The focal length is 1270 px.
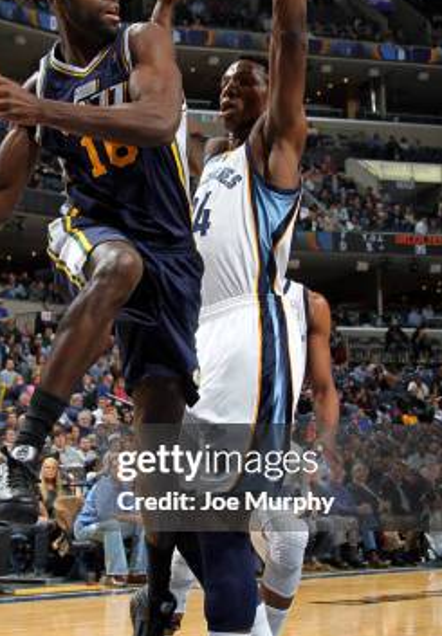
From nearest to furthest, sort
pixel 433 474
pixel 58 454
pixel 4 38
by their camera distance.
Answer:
1. pixel 58 454
2. pixel 433 474
3. pixel 4 38

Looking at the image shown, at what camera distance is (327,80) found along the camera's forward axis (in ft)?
125

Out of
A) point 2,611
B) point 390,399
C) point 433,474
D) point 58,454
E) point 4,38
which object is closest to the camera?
point 2,611

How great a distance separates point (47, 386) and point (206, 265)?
1.08 metres

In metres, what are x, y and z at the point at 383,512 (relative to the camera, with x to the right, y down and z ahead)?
(1.93, 2.32, 15.23)

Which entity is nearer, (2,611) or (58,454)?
(2,611)

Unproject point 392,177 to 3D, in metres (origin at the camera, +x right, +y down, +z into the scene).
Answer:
(4.80, -3.95, 35.71)

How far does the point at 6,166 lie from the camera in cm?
396

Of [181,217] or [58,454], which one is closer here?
[181,217]

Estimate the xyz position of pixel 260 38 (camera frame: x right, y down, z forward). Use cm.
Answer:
(109, -765, 3463)

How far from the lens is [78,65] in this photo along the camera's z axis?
12.5ft

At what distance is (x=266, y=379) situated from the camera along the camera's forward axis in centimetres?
400

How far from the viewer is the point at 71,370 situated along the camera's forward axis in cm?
328

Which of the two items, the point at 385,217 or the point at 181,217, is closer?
the point at 181,217

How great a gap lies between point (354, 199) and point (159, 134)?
30905 millimetres

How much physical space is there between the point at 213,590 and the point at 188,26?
107 feet

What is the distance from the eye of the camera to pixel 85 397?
17.2 m

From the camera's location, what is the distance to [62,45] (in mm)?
3871

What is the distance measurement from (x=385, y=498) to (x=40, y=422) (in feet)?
40.7

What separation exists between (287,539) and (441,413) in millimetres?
18631

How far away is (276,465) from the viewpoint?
3962 mm

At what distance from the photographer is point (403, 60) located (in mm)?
36474

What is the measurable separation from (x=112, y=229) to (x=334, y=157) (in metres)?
32.1
